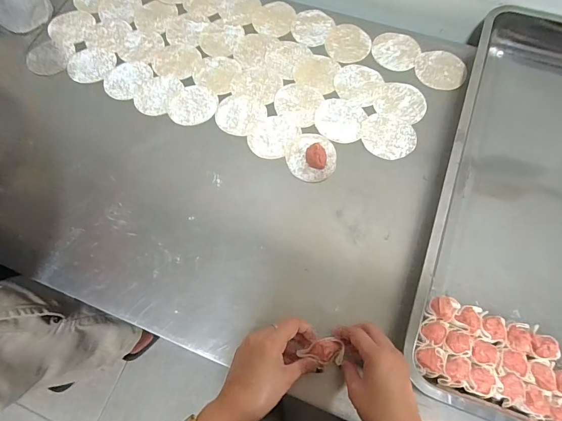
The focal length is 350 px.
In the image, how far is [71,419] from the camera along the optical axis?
43.58 inches

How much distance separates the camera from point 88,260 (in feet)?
1.610

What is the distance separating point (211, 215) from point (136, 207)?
11.1 cm

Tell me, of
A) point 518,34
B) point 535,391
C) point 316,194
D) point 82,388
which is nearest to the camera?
point 535,391

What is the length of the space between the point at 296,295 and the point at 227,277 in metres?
0.097

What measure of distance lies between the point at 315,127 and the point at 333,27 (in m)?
0.210

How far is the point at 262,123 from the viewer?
1.828ft

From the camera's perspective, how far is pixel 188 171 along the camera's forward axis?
53.3 cm

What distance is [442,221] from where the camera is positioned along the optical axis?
17.33 inches

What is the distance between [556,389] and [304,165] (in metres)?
0.398

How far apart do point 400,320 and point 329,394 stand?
12.6cm

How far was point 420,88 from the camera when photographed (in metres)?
0.571

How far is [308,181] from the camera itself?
20.46 inches

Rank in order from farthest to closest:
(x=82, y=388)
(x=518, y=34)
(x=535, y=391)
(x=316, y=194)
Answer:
(x=82, y=388) > (x=518, y=34) > (x=316, y=194) > (x=535, y=391)

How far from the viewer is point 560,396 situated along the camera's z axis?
38.7 cm

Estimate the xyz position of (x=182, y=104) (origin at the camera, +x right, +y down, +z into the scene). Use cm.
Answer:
(-15.9, -17.3, 57.6)

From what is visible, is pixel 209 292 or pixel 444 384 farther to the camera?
pixel 209 292

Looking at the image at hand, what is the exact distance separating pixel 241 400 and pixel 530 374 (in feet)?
1.047

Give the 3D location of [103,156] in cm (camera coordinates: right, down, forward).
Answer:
(-27.2, -8.2, 54.3)

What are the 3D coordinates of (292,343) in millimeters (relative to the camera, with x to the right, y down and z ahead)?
(14, 159, 424)

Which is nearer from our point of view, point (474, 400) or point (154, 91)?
point (474, 400)

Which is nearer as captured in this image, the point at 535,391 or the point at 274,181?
the point at 535,391

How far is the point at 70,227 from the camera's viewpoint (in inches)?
19.81
